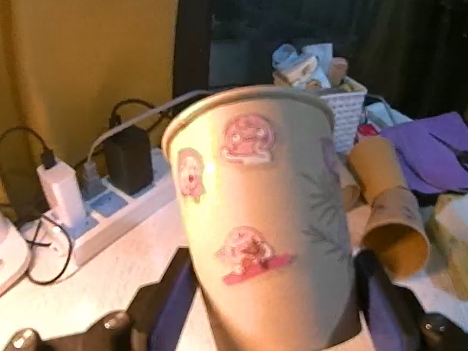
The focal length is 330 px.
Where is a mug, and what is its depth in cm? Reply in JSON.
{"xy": [252, 157], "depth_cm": 10.1}
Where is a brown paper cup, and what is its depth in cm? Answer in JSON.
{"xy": [394, 235], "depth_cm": 32.6}
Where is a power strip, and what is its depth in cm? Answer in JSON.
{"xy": [114, 213], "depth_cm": 31.5}
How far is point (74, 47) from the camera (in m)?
0.257
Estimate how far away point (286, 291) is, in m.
0.091
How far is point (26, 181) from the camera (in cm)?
28.2
